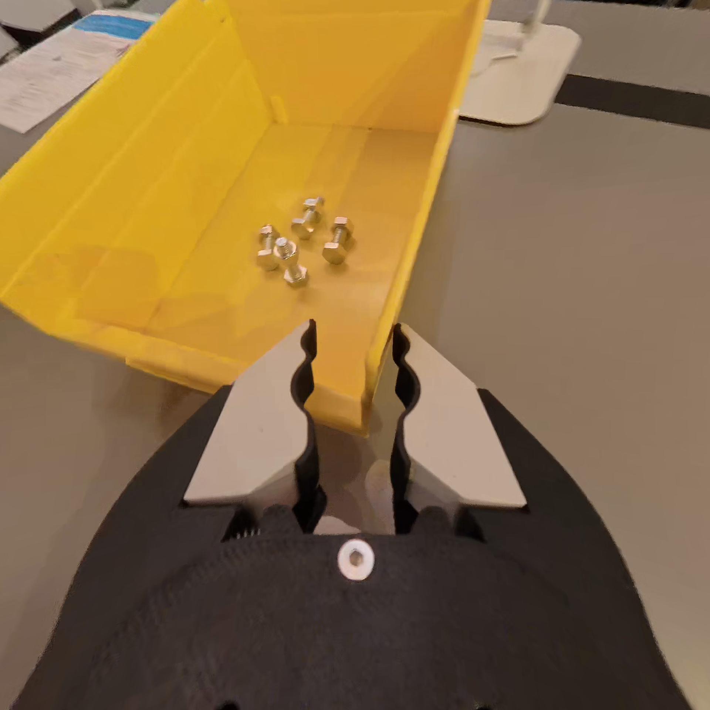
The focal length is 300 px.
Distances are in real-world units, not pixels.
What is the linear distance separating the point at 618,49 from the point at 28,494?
622 millimetres

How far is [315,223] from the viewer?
0.796 feet

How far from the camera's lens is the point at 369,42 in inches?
8.81

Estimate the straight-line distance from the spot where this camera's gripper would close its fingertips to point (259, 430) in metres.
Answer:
0.086

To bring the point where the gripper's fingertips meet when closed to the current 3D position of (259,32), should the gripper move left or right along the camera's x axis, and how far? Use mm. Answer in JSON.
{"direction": "left", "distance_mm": 77}

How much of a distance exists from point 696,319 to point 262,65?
1.242 ft

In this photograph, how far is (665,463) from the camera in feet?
0.518

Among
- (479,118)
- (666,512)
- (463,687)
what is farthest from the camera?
(479,118)

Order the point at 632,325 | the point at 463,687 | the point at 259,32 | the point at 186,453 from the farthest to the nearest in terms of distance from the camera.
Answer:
the point at 259,32 > the point at 632,325 > the point at 186,453 > the point at 463,687

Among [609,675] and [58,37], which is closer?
[609,675]

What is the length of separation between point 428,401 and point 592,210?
243 millimetres

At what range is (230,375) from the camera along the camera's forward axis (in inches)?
5.75

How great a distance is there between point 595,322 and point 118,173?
31.8cm

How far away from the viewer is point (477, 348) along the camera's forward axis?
0.640 ft

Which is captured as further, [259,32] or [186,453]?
[259,32]

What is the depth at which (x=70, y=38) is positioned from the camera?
0.474 m

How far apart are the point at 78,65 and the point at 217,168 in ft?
1.394

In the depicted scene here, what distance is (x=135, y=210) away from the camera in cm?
20.1

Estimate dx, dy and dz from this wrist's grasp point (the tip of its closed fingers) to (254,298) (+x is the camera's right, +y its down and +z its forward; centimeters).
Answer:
(-7.7, -2.8, 7.3)

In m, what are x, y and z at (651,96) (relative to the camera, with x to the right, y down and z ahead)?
(0.263, -0.230, 0.264)

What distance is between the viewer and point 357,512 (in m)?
0.167

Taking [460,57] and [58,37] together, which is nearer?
[460,57]

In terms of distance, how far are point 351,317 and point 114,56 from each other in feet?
1.886

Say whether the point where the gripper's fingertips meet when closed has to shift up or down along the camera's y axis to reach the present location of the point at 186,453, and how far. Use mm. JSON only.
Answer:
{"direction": "down", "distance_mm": 39}

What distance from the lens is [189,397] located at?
0.206m

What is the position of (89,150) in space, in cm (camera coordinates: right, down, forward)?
(-15.4, -11.9, 17.3)

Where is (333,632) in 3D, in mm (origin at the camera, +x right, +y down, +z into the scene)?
(-3, 39, 42)
